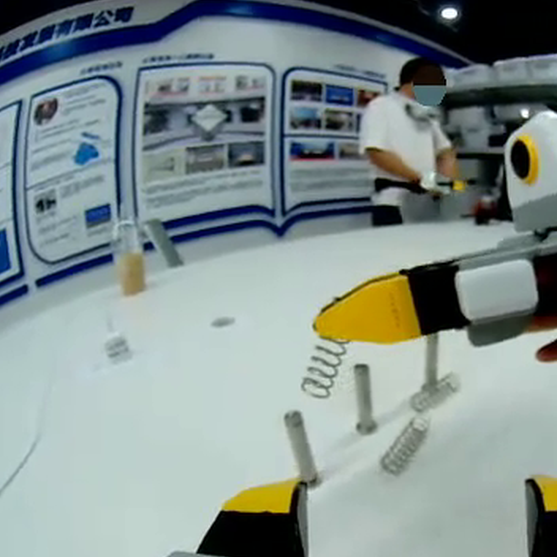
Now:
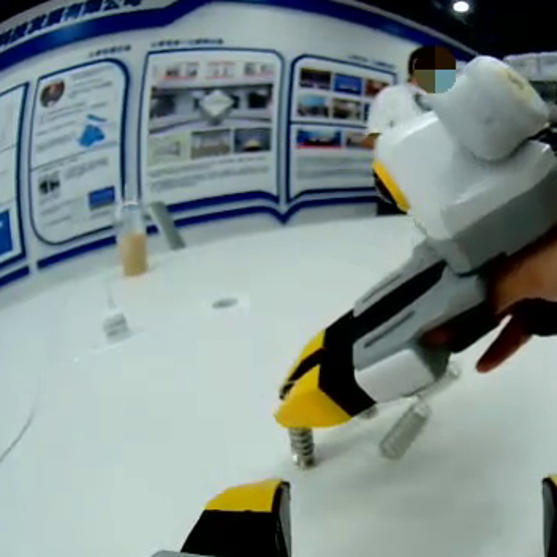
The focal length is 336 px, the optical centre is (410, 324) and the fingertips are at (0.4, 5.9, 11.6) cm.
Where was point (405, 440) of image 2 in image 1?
[406, 454]
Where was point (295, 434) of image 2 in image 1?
[297, 451]
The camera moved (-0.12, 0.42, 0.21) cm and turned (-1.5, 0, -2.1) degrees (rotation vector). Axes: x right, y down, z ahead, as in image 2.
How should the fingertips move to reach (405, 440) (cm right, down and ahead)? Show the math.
Same point in image 1: (406, 454)
Lens distortion: small
Without the rotation = (406, 454) rotated by (1.5, 0, 2.1) degrees = (401, 444)
Shift in x = 401 - 405 = -4 px, too small to triangulate
Depth ≈ 22.3 cm
Right of the camera ≈ -0.3 cm
Down from the camera ≈ 8.0 cm
Offset = (right, down, depth) - fingertips = (-0.3, 8.0, 22.3) - (0.4, 5.9, 11.6) = (-0.7, 2.1, 10.7) cm
If I closed now, would that point be between the fingertips? no
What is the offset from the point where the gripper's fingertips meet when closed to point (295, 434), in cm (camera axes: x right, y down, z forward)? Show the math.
Same point in image 1: (297, 451)
Lens distortion: too large to triangulate
Depth ≈ 18.7 cm
Right of the camera ≈ -7.0 cm
Down from the camera ≈ 6.7 cm
Offset = (right, down, depth) - fingertips = (-7.0, 6.7, 18.7) - (0.4, 5.9, 11.6) = (-7.4, 0.8, 7.1) cm
If I closed now, would that point be between the fingertips? no
